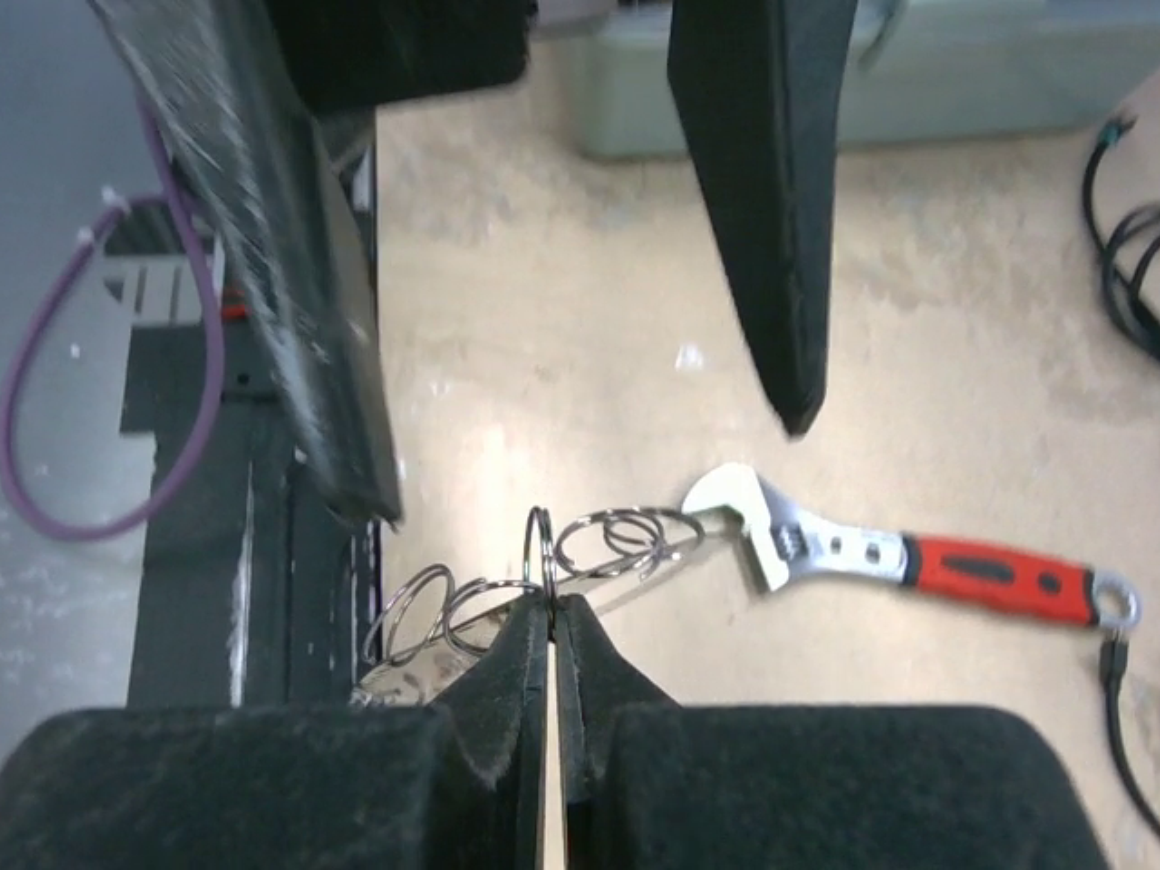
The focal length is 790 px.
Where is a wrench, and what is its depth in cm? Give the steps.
Position in the image: (988, 575)
Endpoints: (683, 506), (1114, 632)
Span in the image = √((1114 − 683)² + (632 − 506)²) = 449 px
Real span ≈ 24.7 cm
Distance = focal length × real span / span in the image = 790 × 24.7 / 449 = 43.5 cm
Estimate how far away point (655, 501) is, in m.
0.426
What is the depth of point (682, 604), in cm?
40.4
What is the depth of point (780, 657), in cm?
39.9
